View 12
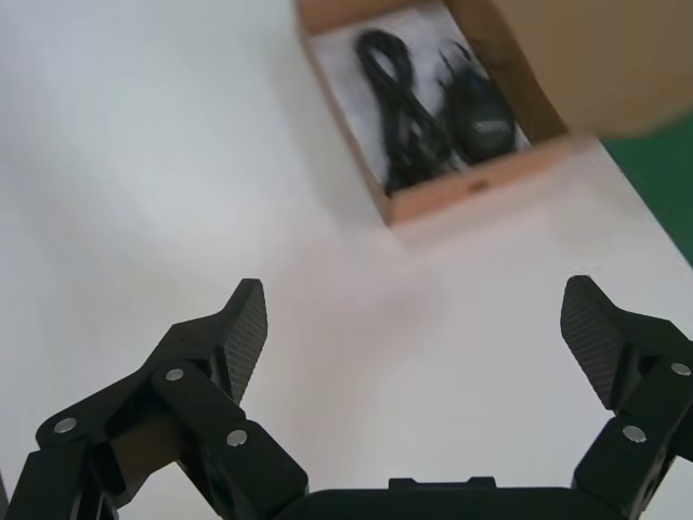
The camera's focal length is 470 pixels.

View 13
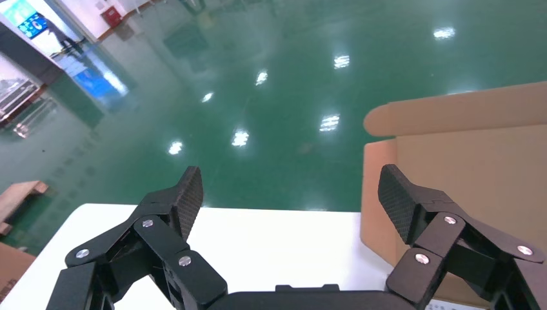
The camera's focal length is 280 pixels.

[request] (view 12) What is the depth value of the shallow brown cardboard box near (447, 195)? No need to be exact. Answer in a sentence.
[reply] Along the camera's viewing axis, the shallow brown cardboard box near (447, 195) is 421 mm out.
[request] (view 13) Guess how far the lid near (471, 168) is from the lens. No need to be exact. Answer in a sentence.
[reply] Looking through the camera, the lid near (471, 168) is about 340 mm away.
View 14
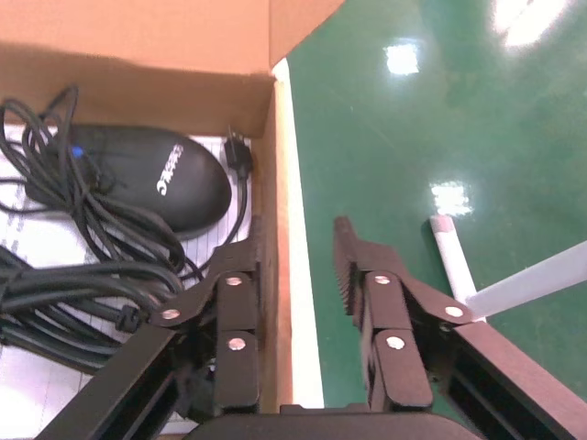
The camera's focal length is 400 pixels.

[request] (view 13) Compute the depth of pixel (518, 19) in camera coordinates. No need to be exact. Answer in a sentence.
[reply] Pixel (518, 19) has a depth from the camera of 1428 mm.
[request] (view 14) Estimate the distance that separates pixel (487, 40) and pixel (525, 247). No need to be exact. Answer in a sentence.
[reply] Pixel (525, 247) lies at a distance from pixel (487, 40) of about 787 mm.
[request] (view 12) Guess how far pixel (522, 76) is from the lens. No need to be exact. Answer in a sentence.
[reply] The picture puts pixel (522, 76) at a depth of 432 mm.
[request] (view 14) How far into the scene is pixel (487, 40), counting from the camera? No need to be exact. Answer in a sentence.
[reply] The range from the camera to pixel (487, 40) is 1442 mm.
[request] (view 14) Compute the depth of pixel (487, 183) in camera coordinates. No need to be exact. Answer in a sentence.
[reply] The estimated depth of pixel (487, 183) from the camera is 1175 mm.
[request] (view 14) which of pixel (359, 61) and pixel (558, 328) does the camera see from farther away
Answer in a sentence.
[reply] When pixel (359, 61) and pixel (558, 328) are compared by camera distance, the farther is pixel (359, 61).
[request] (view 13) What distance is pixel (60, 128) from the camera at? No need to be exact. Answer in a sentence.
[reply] Looking through the camera, pixel (60, 128) is about 3454 mm away.
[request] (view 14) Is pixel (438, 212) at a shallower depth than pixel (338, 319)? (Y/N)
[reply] N
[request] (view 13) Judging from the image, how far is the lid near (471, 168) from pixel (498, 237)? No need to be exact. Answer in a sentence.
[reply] The distance from the lid near (471, 168) to pixel (498, 237) is 301 mm.
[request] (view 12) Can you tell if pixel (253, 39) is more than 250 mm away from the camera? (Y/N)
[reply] Y
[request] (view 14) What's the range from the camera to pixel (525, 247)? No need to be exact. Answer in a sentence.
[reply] Pixel (525, 247) appears at a camera distance of 1110 mm.
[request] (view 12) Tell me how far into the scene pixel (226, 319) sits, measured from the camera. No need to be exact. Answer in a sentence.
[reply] Seen from the camera, pixel (226, 319) lies at a depth of 126 mm.
